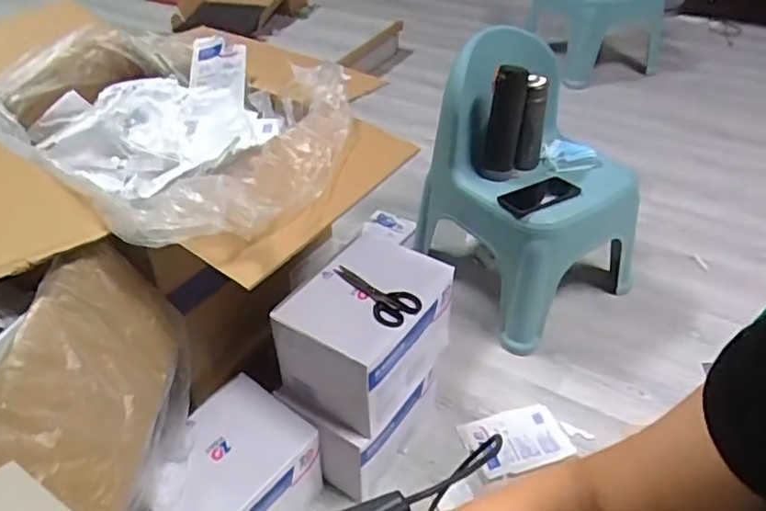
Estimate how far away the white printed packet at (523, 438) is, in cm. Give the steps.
Edges: (469, 450), (558, 420)
Actual size across the line of sight ≈ 18.5 cm
Size in the image = √((558 − 469)² + (450 − 420)²) = 94 px
Focal length ≈ 620 px
Distance from the camera = focal length × actual size ÷ size in the image = 620 × 18.5 ÷ 94 = 122.0 cm
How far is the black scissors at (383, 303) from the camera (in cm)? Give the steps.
Edges: (333, 271), (422, 307)
Actual size across the line of sight ≈ 15.9 cm
Size in the image = √((422 − 333)² + (307 − 271)²) = 96 px
Distance from the camera = focal length × actual size ÷ size in the image = 620 × 15.9 ÷ 96 = 102.7 cm
